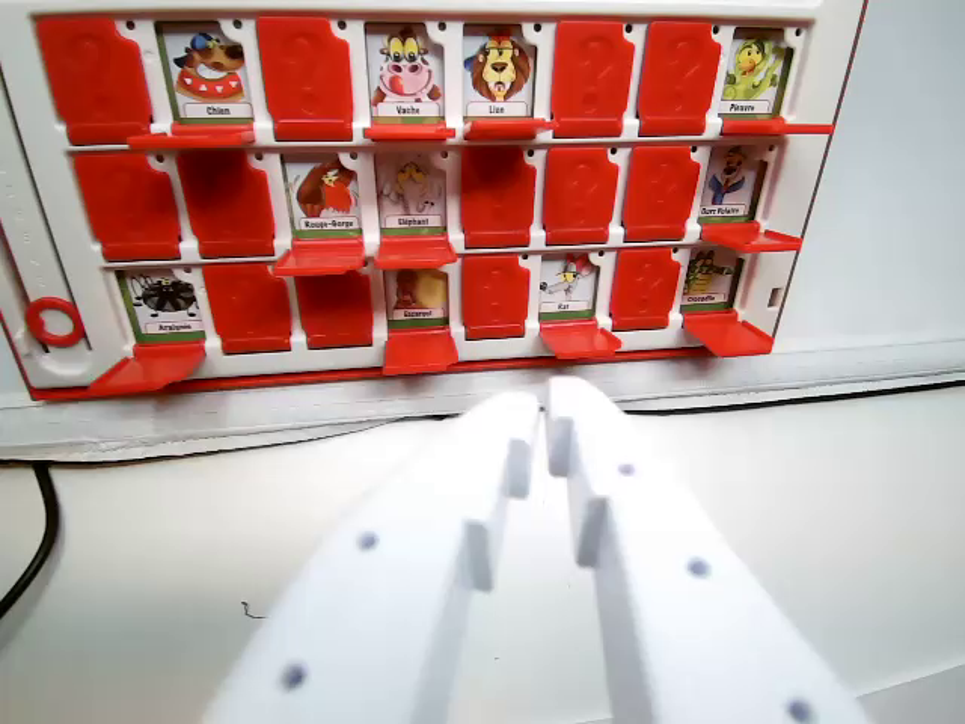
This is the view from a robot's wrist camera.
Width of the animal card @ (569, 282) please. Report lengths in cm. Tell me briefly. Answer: The span of the animal card @ (569, 282) from edge to edge is 2.4 centimeters.
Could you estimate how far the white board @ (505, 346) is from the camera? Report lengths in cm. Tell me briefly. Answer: From the viewpoint of this photo, the white board @ (505, 346) is 22.4 centimeters away.
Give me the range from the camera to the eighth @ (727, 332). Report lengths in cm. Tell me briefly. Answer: The eighth @ (727, 332) appears at a camera distance of 22.3 centimeters.
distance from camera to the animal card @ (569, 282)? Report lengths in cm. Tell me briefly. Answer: The estimated depth of the animal card @ (569, 282) from the camera is 21.9 centimeters.
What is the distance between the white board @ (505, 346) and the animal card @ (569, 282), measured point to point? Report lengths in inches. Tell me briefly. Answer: The white board @ (505, 346) and the animal card @ (569, 282) sit about 1.5 inches from each other.
